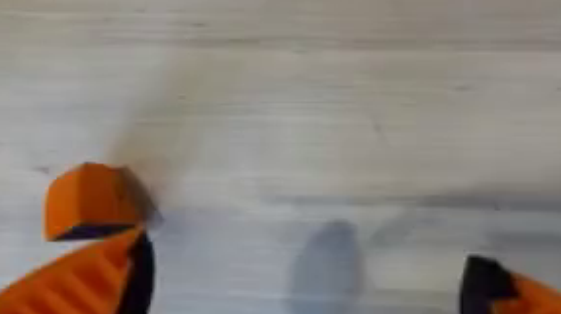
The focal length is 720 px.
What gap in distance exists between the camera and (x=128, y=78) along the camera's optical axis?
432mm

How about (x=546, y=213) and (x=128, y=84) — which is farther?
(x=128, y=84)

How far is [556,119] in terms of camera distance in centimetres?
39.1

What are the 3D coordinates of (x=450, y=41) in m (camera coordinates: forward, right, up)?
(0.404, 0.095, 0.064)

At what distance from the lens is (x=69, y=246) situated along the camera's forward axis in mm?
431

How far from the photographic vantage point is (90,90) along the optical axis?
43.6 centimetres

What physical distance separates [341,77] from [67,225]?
0.172 meters

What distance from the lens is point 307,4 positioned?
0.418 meters

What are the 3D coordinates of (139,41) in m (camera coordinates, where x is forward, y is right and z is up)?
(0.433, -0.083, 0.068)

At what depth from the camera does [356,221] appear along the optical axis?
1.325 feet

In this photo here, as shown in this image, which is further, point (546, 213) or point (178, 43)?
point (178, 43)

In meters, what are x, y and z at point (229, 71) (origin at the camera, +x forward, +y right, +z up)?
(0.423, -0.029, 0.049)

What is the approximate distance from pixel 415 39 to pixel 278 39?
78mm

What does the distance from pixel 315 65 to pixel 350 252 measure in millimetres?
109

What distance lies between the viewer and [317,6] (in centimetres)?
41.7

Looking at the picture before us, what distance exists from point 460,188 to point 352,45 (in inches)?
3.97

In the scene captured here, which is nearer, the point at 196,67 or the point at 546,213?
the point at 546,213

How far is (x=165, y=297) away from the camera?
0.418m

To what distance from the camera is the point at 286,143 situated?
1.358 feet

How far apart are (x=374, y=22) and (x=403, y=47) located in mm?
22

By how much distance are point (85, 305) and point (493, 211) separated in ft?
0.896
